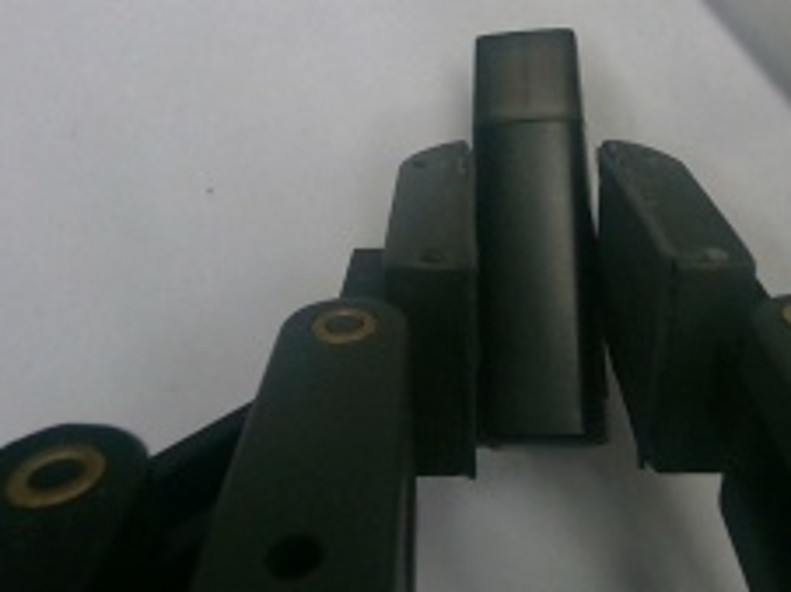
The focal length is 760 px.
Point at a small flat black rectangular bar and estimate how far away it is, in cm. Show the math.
Position in the image: (537, 232)
Opposite edges: (535, 33), (541, 443)
Span in the image = sqrt((541 - 535)^2 + (443 - 33)^2) = 410 px
Physical span: about 5.6 cm
Distance = focal length * physical span / span in the image = 760 * 5.6 / 410 = 10.4 cm
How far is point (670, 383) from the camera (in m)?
0.079
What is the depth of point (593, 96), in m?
0.128
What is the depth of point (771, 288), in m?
0.114
